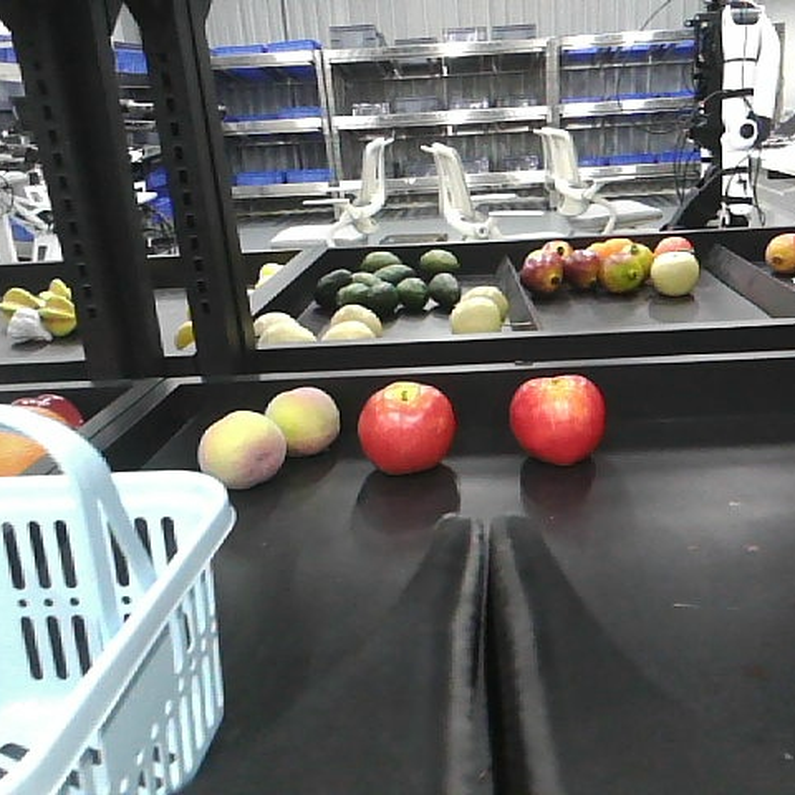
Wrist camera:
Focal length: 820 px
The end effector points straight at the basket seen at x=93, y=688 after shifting 0.149 m left and 0.158 m down.
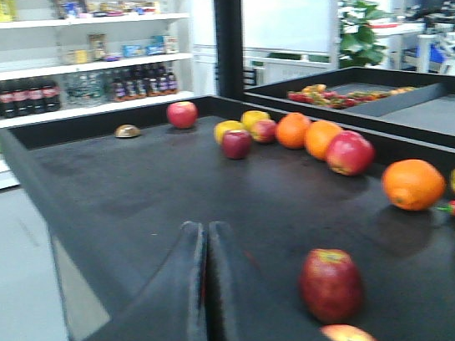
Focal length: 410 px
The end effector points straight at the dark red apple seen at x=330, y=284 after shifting 0.144 m right and 0.239 m down.
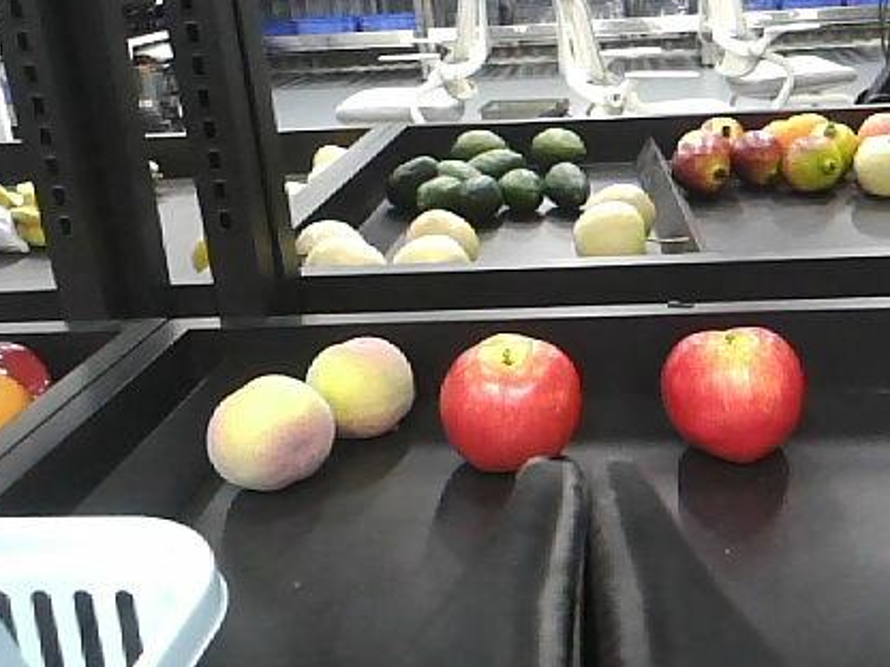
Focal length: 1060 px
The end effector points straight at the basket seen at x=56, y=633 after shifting 0.198 m left and 0.205 m down.
